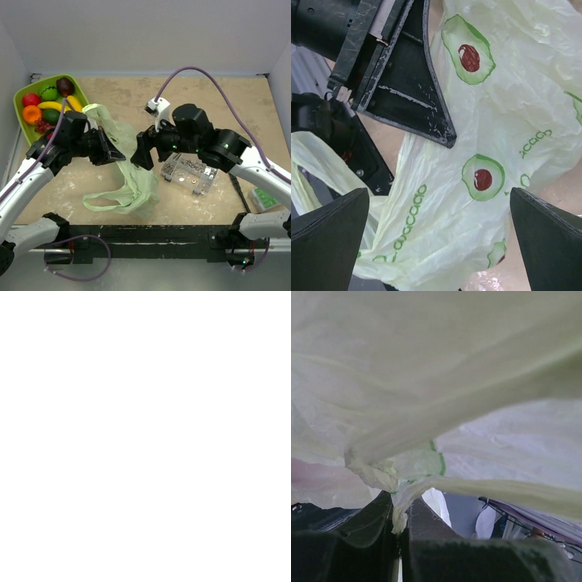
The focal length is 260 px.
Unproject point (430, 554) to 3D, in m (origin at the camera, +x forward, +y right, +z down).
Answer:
(0.032, -0.001, 0.015)

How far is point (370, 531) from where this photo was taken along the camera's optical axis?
7.2cm

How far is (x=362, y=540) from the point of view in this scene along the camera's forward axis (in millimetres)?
61

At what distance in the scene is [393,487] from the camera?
0.392ft

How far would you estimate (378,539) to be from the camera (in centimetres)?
6.4

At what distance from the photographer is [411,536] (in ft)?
0.23

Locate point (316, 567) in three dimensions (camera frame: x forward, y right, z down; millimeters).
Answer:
(31, -15, 16)

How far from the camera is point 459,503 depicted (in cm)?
80.8

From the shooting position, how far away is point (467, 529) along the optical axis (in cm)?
94.2

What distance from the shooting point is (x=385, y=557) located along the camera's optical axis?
0.07 meters

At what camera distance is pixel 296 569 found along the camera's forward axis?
29 mm

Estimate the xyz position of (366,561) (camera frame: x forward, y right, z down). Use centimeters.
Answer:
(4.6, -1.3, 2.3)

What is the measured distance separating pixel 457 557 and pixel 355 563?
23mm
